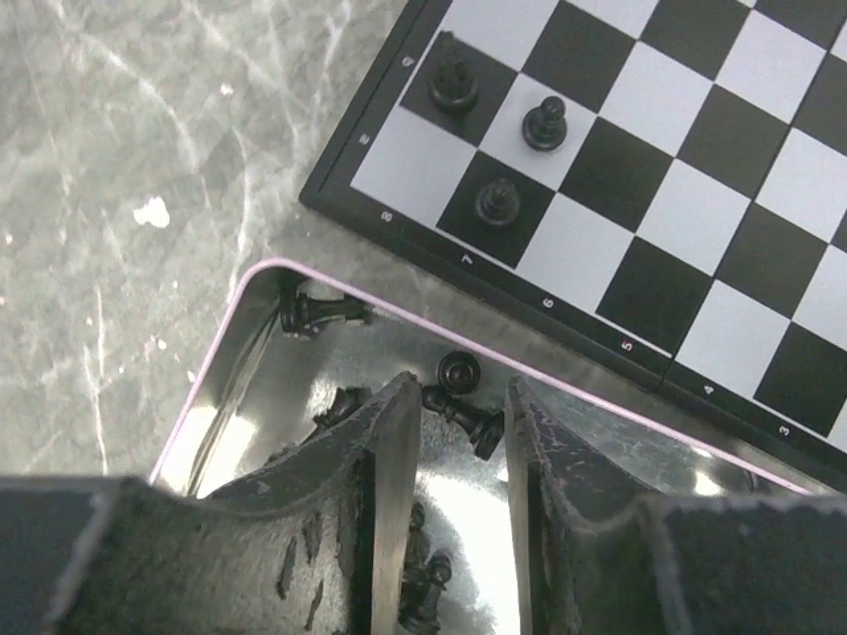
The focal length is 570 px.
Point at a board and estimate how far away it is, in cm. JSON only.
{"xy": [773, 244], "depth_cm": 20.5}
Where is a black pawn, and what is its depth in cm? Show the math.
Location: (543, 125)
Edges: (523, 124), (567, 124)
Apparent size = 567 - 523 = 44 px
True size ~ 1.5 cm
Depth = focal length * true size / apparent size = 570 * 1.5 / 44 = 19.4 cm
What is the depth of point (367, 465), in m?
0.09
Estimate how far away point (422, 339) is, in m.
0.21
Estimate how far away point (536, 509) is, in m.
0.07
